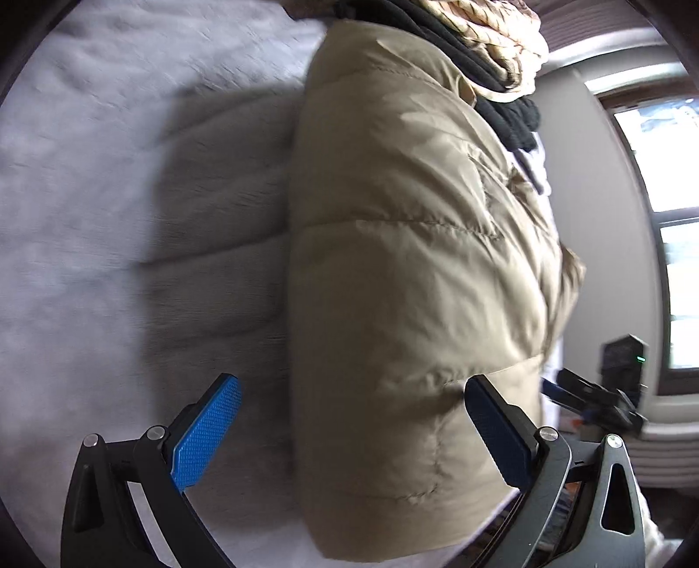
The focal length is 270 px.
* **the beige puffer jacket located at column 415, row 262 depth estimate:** 112 mm
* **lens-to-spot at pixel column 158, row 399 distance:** 130 mm
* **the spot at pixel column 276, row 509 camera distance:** 154 mm
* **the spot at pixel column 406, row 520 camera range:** 104 mm
